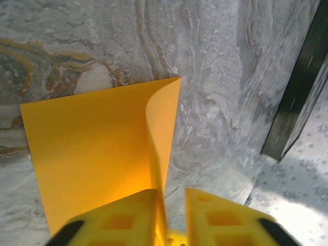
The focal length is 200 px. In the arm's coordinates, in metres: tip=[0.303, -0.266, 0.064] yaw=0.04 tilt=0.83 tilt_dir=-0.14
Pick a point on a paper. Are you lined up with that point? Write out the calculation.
Paper: at (93, 148)
Spot straight below the gripper: (114, 155)
Gap right in the picture ≈ -0.011 m
Gap up in the picture ≈ 0.010 m
Picture right, in the arm's axes = (cos(yaw), sin(yaw)) = (cos(0.04), sin(0.04)) = (0.999, 0.040)
Picture up, in the arm's axes = (-sin(yaw), cos(yaw)) = (-0.040, 0.999)
Move = gap right × picture right + gap up × picture up = -0.011 × (0.999, 0.040) + 0.010 × (-0.040, 0.999) = (-0.011, 0.010) m
Target = tip + move = (0.303, -0.266) + (-0.011, 0.010) = (0.292, -0.256) m
Length of the move = √((-0.011)² + 0.010²) = 0.015 m
Lined up (within 0.02 m)? 0.015 < 0.02, so yes
